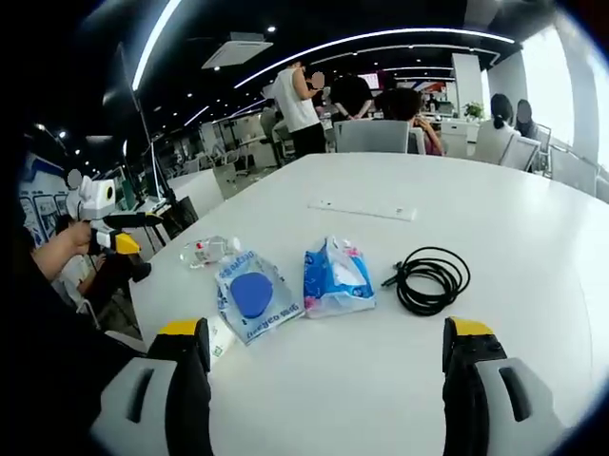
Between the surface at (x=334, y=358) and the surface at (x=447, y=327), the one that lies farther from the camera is the surface at (x=334, y=358).
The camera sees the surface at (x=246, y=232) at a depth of 22 inches.
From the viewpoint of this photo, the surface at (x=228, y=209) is 29 inches away.
